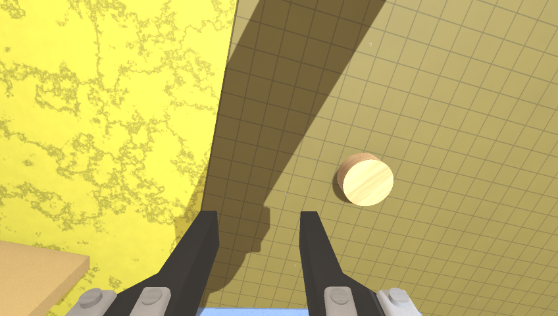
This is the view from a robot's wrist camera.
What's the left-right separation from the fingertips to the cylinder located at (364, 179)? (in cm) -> 8.5 centimetres to the right
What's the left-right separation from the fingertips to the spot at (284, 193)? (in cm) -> 1.6 centimetres to the right
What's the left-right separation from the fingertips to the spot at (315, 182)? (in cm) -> 4.6 centimetres to the right
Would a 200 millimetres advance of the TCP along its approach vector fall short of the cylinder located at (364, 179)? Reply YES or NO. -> NO
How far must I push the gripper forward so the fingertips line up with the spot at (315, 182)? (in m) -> about 0.118 metres
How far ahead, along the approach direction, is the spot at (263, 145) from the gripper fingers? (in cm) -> about 11.7 centimetres
